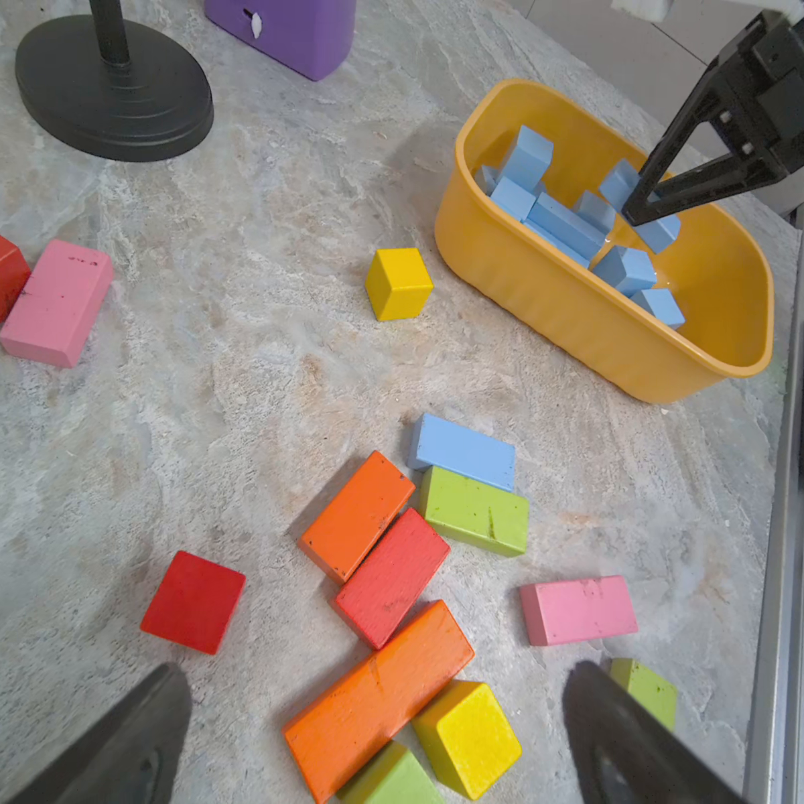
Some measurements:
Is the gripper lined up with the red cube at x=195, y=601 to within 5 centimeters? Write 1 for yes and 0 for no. 0
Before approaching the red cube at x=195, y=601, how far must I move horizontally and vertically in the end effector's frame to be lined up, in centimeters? It's 7.0 centimeters to the left and 4.5 centimeters down.
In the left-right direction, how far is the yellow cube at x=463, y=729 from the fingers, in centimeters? 3.2 centimeters to the right, more or less.
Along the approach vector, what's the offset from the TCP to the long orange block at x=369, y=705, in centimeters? About 5.4 centimeters along the axis.
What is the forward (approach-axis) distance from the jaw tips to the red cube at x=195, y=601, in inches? 2.3 inches ahead.
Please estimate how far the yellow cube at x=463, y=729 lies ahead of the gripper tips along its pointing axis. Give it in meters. That'd be 0.045 meters.
